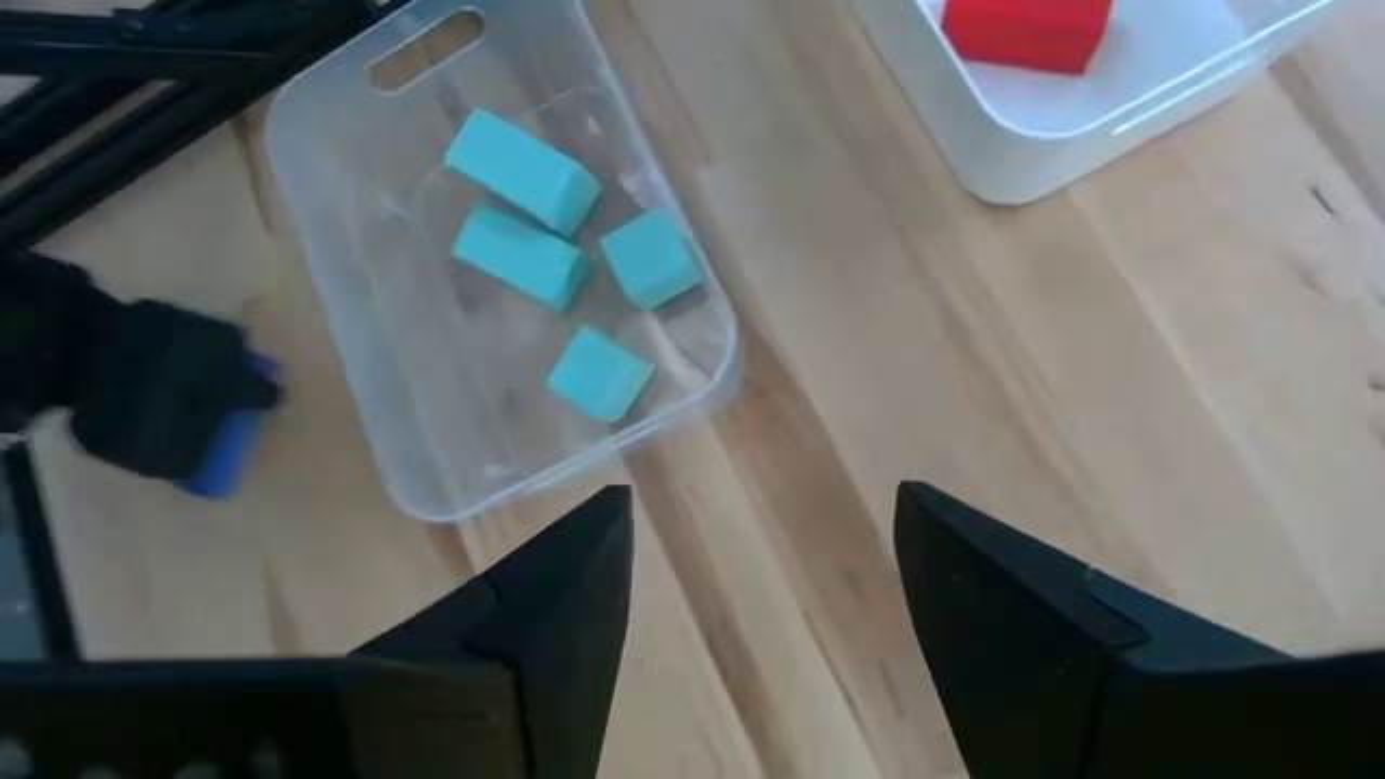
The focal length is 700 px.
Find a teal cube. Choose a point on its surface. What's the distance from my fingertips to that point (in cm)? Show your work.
Where the fingertips would meet: pixel (773, 512), depth ≈ 10.9 cm
Teal cube: pixel (598, 377), depth ≈ 29.2 cm
Forward = object depth - fingertip depth = 29.2 - 10.9 = 18.3 cm
Right of the fingertips ≈ -5.5 cm
Down from the fingertips ≈ -2.5 cm
Total distance = √(forward² + right² + down²) = √(18.3² + (-5.5)² + (-2.5)²) = 19.3 cm
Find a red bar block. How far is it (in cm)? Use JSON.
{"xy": [1026, 44], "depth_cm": 28.5}
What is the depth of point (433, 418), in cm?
34.2
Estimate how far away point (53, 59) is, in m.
0.321
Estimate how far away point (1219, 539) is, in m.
0.266
